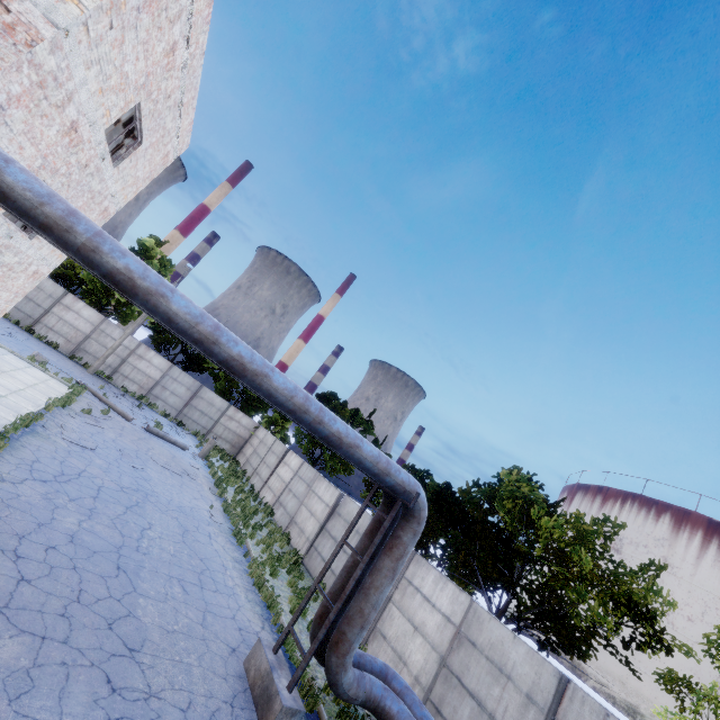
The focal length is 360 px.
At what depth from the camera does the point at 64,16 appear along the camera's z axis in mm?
6465

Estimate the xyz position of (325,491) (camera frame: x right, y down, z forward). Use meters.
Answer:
(-1.86, 7.09, 19.48)

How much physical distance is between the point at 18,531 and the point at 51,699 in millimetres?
3786

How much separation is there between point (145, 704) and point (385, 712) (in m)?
4.97

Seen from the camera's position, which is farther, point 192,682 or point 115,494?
point 115,494

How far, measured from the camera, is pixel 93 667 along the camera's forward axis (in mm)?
5609

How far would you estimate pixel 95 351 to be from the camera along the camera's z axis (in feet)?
89.3

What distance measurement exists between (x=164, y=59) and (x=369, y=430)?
2334 centimetres

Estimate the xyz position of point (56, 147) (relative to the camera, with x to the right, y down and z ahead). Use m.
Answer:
(-7.49, -5.24, 8.89)

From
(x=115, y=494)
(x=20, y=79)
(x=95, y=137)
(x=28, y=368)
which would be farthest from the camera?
(x=28, y=368)

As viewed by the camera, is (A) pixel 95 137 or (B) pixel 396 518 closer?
(B) pixel 396 518

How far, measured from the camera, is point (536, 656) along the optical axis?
29.5 feet

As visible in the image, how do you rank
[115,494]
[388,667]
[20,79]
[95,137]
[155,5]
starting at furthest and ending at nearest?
[115,494]
[95,137]
[388,667]
[155,5]
[20,79]

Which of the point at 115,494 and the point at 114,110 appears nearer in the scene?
the point at 114,110

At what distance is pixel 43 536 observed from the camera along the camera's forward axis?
7551mm

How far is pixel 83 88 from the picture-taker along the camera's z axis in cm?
808

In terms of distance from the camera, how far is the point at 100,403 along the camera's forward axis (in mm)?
20297

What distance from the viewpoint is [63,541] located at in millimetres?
7801

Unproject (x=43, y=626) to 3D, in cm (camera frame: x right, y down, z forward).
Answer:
(-501, 421, 570)

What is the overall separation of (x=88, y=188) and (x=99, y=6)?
658cm

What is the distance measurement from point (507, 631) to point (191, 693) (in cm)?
787

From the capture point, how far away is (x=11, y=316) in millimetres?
24812

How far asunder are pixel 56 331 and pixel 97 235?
2775 centimetres
